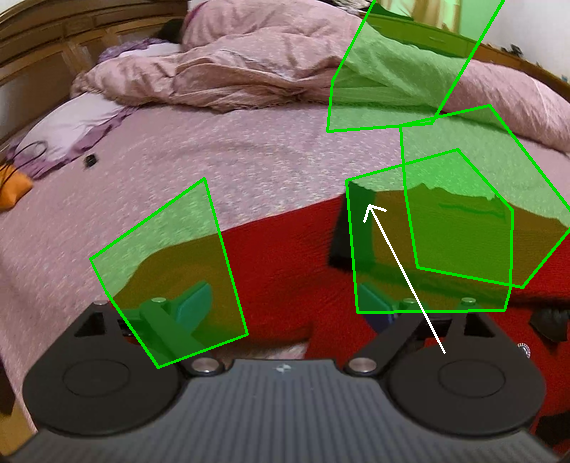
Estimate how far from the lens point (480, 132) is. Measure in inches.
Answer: about 20.4 inches
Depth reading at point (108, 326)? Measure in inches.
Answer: about 2.7 inches
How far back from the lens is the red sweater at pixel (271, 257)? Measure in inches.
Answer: about 9.6 inches
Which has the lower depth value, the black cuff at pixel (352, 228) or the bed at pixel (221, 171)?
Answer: the black cuff
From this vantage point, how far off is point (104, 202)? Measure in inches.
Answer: about 13.2 inches
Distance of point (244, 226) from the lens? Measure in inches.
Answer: about 10.9 inches
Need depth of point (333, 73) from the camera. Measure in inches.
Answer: about 21.0 inches
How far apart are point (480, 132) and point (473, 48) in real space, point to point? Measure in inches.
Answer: about 78.3 inches
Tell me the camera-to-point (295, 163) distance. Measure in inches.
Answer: about 15.6 inches
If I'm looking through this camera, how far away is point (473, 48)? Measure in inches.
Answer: about 58.8 inches
